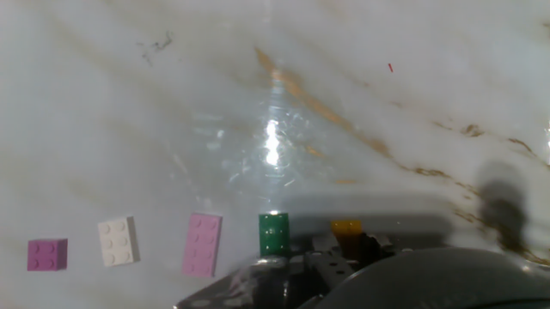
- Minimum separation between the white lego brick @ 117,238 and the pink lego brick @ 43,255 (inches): 0.8
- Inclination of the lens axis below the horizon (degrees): 85
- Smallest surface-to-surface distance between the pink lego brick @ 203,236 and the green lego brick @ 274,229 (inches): 0.8
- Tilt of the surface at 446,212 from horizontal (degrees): 0
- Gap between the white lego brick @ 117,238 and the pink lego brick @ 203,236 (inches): 1.0
